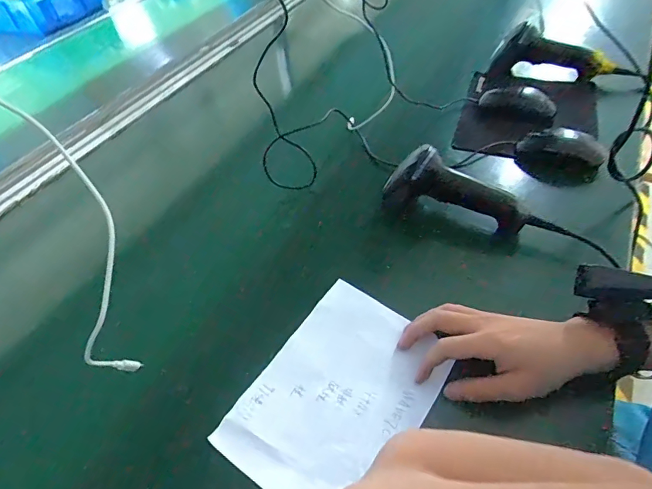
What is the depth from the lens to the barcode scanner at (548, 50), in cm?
78.7
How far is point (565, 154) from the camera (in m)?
0.616
